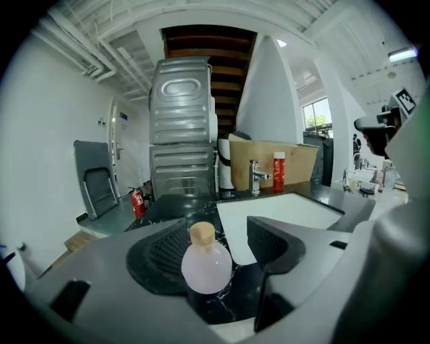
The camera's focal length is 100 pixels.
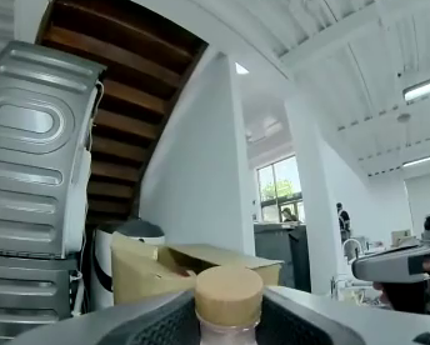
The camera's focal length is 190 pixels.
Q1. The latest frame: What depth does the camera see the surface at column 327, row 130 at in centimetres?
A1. The camera is 268.1 centimeters from the surface at column 327, row 130.

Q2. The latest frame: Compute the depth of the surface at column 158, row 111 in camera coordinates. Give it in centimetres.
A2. Roughly 167.6 centimeters from the viewpoint.

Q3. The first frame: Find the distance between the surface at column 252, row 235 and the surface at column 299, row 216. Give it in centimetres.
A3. approx 34.3 centimeters

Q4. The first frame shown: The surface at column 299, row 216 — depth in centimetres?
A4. Approximately 27.8 centimeters.

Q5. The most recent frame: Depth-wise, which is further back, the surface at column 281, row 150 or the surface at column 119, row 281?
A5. The surface at column 281, row 150, it's more distant.

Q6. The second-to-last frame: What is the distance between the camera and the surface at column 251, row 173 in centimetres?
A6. About 50.9 centimeters.

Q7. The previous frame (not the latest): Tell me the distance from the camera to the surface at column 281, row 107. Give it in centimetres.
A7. Looks like 89.3 centimeters.

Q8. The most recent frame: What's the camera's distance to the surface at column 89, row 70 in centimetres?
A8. Looks like 71.2 centimeters.

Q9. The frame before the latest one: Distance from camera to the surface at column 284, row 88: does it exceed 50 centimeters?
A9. Yes.

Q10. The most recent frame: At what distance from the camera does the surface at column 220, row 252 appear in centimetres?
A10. The depth is 85.0 centimeters.

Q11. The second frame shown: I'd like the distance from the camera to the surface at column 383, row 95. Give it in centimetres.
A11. Maybe 198.2 centimeters.

